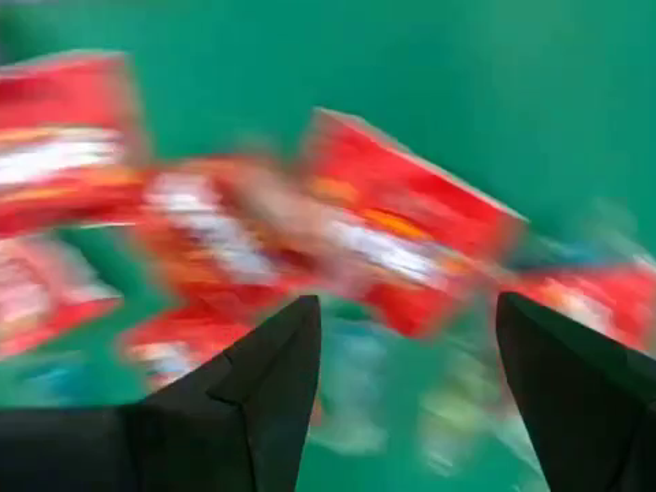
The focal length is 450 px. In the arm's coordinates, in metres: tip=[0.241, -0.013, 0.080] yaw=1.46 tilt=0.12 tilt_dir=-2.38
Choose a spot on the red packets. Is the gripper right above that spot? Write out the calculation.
Red packets: pixel (392, 226)
Going straight down, the gripper lands at: (407, 238)
Error right in the picture ≈ -0.006 m
Error up in the picture ≈ 0.004 m
Picture right, in the arm's axes = (cos(yaw), sin(yaw)) = (cos(1.46), sin(1.46)) = (0.111, 0.994)
Picture up, in the arm's axes = (-sin(yaw), cos(yaw)) = (-0.994, 0.111)
Move = error right × picture right + error up × picture up = -0.006 × (0.111, 0.994) + 0.004 × (-0.994, 0.111) = (-0.005, -0.006) m
New position = tip + move = (0.241, -0.013) + (-0.005, -0.006) = (0.236, -0.019) m
Distance to move = √((-0.005)² + (-0.006)²) = 0.008 m
Lined up (within 0.02 m)? 0.008 < 0.02, so yes
